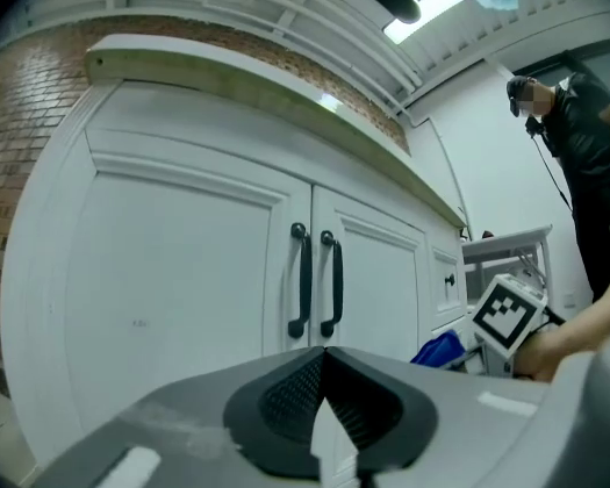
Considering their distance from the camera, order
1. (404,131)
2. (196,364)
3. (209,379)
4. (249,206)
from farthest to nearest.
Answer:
1. (404,131)
2. (249,206)
3. (196,364)
4. (209,379)

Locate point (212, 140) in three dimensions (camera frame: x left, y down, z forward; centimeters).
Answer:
(10.4, -11.7, 17.3)

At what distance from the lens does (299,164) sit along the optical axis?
8.74 inches

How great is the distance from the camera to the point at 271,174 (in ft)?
0.656

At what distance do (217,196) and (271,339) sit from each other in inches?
5.98

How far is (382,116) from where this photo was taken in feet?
5.123

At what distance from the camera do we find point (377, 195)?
29.1 centimetres

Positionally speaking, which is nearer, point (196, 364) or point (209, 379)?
point (209, 379)

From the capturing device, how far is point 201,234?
154 millimetres

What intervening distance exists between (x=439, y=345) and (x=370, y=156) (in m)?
0.323

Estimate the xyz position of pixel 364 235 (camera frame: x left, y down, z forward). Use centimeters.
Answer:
(-8.9, -1.4, 25.5)

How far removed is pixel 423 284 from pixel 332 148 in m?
0.313

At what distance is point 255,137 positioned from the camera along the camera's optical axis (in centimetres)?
19.9

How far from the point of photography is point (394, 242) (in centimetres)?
28.8

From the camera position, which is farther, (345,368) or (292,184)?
(292,184)

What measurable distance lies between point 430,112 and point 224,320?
8.325ft

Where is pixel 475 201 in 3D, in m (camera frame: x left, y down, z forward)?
(-1.382, -0.384, 1.053)

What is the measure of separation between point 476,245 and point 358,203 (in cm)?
83.3

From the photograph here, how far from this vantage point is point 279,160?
0.684ft

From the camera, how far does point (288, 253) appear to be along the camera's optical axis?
7.41 inches

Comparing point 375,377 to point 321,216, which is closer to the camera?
point 375,377

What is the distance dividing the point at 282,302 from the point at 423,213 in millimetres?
401

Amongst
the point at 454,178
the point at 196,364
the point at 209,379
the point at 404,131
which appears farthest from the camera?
the point at 404,131
